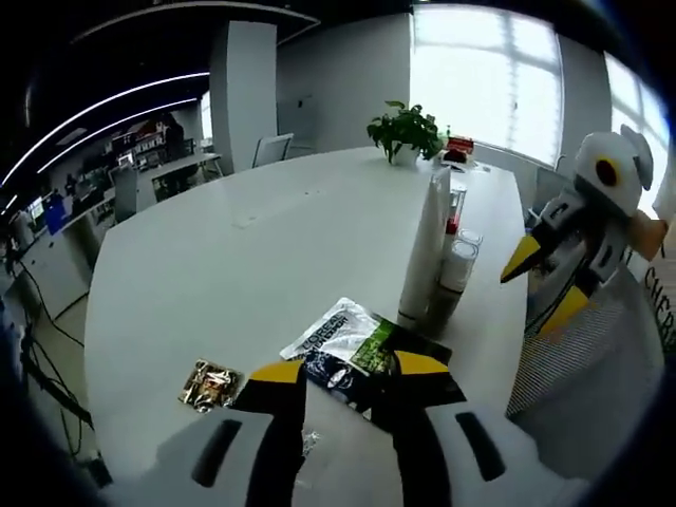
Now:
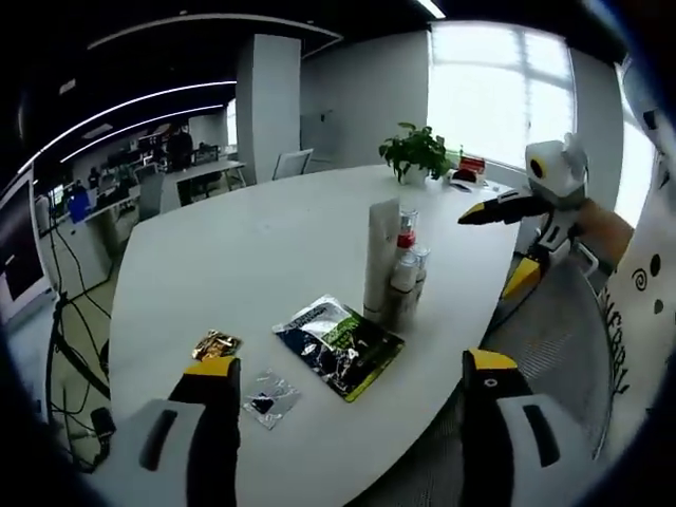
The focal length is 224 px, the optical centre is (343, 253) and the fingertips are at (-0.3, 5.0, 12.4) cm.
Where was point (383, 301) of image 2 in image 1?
[427, 304]
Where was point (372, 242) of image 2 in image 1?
[424, 230]
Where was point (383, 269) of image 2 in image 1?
[434, 264]
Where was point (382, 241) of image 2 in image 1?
[437, 228]
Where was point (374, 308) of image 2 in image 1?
[413, 314]
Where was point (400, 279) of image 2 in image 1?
[454, 276]
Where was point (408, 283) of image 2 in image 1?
[463, 281]
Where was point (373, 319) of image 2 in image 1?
[408, 327]
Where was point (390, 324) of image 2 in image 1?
[431, 332]
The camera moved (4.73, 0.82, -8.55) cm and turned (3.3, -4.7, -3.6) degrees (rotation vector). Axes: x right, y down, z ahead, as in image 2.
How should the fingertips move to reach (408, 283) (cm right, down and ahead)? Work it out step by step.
In image 1: (463, 281)
Lens distortion: too large to triangulate
Depth by eye: about 26.2 cm
Right of the camera: about 7.9 cm
Down from the camera: about 3.7 cm
From the fingertips = (right, down, depth) - fingertips = (7.9, 3.7, 26.2) - (-0.3, 5.0, 12.4) = (8.2, -1.3, 13.8) cm
Between the fingers? no
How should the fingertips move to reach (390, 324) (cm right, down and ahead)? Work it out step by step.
In image 1: (431, 332)
Lens distortion: too large to triangulate
Depth by eye: about 30.4 cm
Right of the camera: about 6.7 cm
Down from the camera: about 10.2 cm
From the fingertips = (right, down, depth) - fingertips = (6.7, 10.2, 30.4) - (-0.3, 5.0, 12.4) = (7.0, 5.2, 18.0) cm
Between the fingers? no
